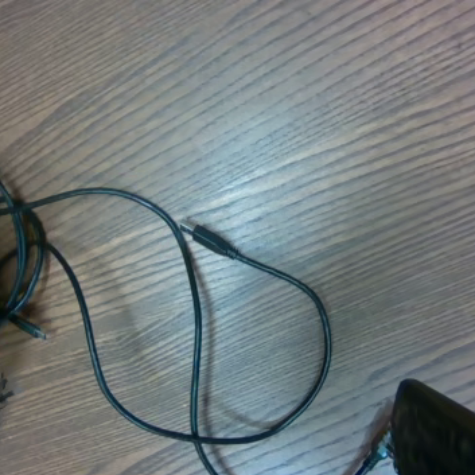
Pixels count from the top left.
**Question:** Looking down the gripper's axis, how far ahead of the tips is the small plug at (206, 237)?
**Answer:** 0.230 m.

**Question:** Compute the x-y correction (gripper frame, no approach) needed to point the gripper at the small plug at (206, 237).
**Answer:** 0.005 m to the right, 0.064 m down.

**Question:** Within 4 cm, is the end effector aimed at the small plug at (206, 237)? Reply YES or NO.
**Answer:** NO.

